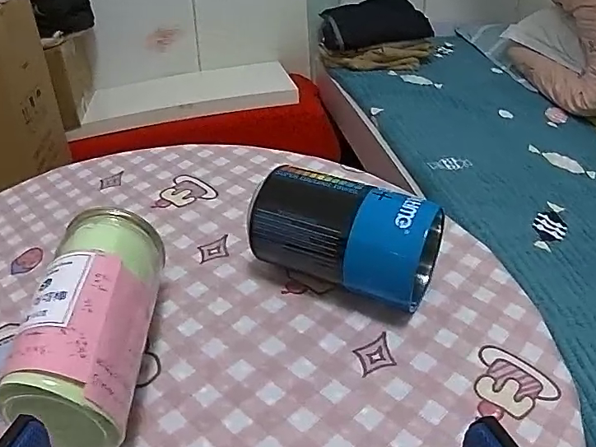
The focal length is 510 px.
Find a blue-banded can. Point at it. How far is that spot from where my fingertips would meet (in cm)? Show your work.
Where the fingertips would meet: at (255, 418), depth ≈ 12.9 cm
Blue-banded can: at (374, 242), depth ≈ 27.4 cm
Forward = object depth − fingertip depth = 27.4 − 12.9 = 14.5 cm
Right of the fingertips ≈ 6.6 cm
Down from the fingertips ≈ -5.6 cm
Total distance = √(forward² + right² + down²) = √(14.5² + 6.6² + (-5.6)²) = 16.9 cm
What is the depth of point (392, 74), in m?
1.36
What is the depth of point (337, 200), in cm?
28.9
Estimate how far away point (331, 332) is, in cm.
29.9
